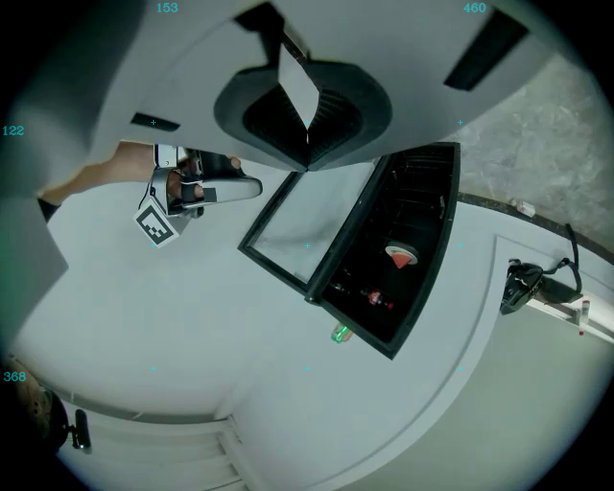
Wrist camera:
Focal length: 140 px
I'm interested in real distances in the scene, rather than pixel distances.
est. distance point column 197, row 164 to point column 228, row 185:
8.5cm.
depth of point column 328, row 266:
57.5cm.
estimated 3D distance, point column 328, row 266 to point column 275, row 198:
39.5cm.
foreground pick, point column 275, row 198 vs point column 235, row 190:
Point column 235, row 190.
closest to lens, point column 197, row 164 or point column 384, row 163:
Point column 197, row 164.
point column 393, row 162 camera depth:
71.5cm.
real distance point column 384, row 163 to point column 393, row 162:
12.8cm.
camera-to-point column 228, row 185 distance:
17.1cm.
